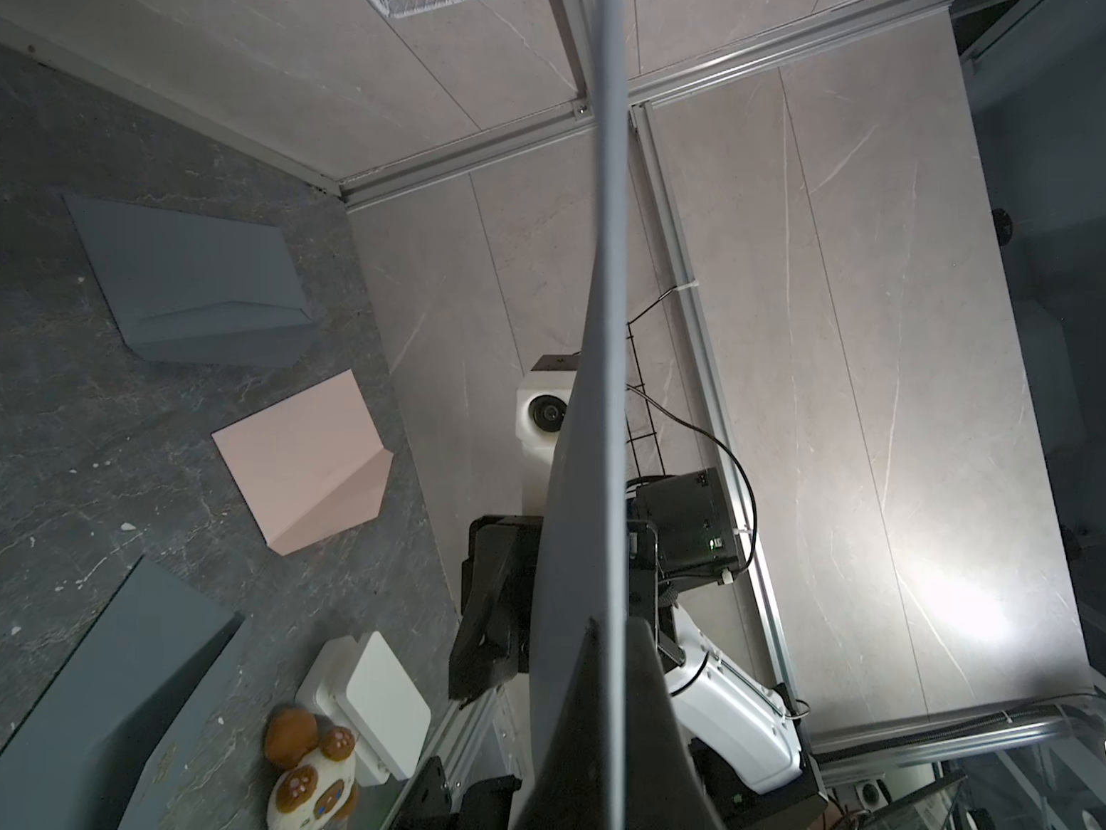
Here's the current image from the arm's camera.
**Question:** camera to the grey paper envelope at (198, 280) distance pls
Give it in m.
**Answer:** Around 0.45 metres.

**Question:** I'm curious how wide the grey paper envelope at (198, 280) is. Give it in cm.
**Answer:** Around 20 centimetres.

